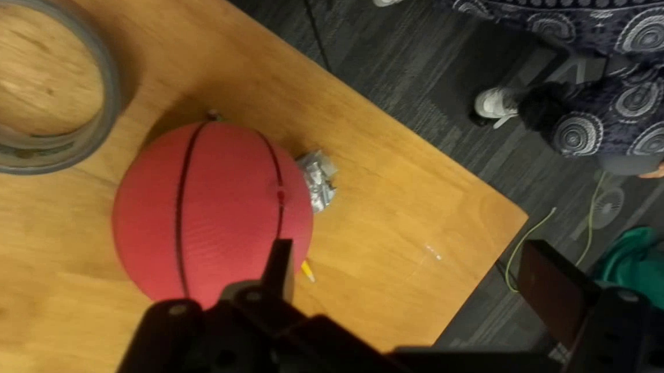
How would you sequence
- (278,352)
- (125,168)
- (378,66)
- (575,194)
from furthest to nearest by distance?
(575,194)
(378,66)
(125,168)
(278,352)

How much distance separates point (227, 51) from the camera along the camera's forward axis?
11.21 inches

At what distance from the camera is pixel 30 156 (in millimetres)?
233

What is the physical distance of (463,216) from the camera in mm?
431

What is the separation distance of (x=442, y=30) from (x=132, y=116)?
124.0cm

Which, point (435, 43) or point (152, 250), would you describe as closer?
point (152, 250)

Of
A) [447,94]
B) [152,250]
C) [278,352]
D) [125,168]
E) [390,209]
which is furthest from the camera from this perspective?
[447,94]

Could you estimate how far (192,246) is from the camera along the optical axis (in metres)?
0.21

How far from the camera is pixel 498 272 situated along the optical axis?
1.84 metres

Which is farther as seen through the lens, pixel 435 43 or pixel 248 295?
pixel 435 43

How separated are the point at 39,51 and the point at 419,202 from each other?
311 millimetres

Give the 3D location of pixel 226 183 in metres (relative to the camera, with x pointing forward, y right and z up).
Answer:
(0.218, -0.054, 0.002)

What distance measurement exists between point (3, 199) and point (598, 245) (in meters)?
2.39

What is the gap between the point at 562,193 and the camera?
183.6 centimetres

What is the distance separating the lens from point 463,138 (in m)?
1.53

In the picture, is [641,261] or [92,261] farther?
[641,261]

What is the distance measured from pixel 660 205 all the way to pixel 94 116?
8.470 ft

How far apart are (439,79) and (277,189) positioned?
1.28 meters

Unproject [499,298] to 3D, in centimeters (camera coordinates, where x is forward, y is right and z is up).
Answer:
(191.2, 75.6, -50.6)

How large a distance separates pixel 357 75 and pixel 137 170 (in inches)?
44.88

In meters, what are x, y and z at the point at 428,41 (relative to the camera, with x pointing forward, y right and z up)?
(1.334, 0.300, 0.453)

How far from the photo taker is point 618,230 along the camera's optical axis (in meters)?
2.10

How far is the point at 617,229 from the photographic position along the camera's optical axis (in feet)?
6.85
